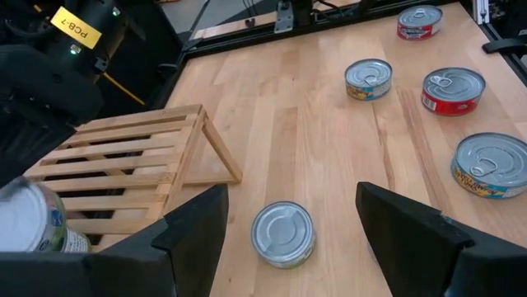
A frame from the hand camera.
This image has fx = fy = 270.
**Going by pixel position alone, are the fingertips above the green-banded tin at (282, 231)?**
Yes.

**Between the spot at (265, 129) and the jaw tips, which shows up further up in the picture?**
The spot at (265, 129).

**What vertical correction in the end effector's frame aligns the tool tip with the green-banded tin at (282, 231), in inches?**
Down: 7 in.

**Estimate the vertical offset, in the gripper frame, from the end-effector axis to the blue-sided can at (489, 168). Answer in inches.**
Down: 3 in.

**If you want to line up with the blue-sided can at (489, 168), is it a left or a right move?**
Right.

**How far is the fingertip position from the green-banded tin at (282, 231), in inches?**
10 in.

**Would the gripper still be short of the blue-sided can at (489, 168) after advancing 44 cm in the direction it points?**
No.

